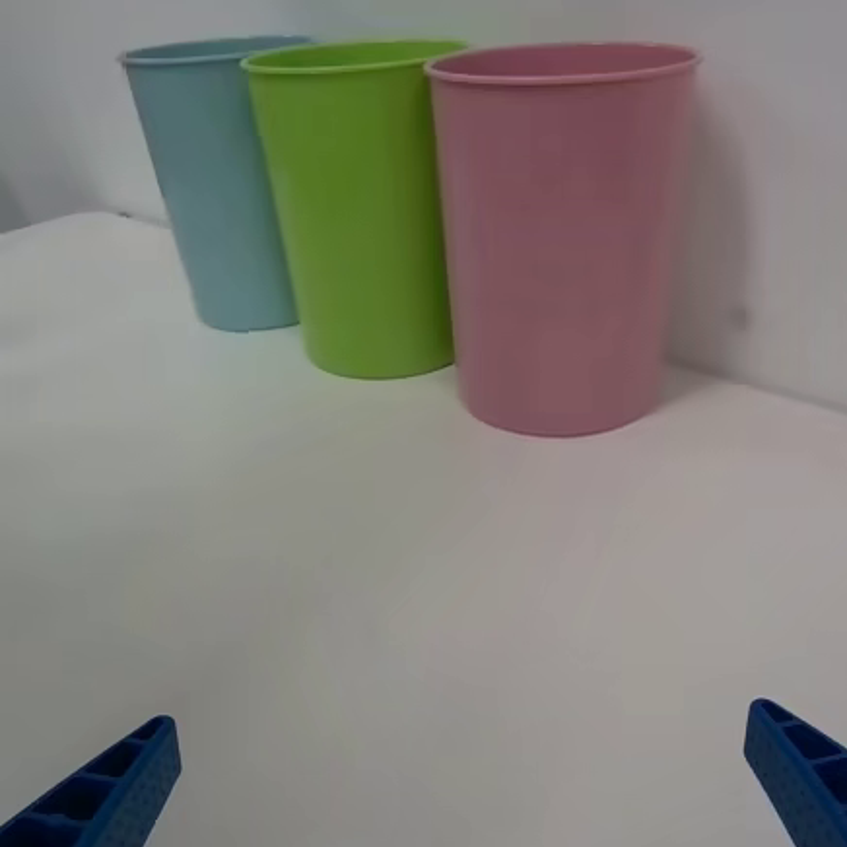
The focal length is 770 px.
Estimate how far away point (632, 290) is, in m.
0.475
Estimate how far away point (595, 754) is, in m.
0.320
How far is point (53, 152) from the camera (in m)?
1.074
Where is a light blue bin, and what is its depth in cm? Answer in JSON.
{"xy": [216, 179], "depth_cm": 62.3}
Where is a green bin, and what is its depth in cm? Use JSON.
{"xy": [358, 206], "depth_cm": 53.2}
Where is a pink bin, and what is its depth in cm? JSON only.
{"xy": [566, 237], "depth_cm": 44.6}
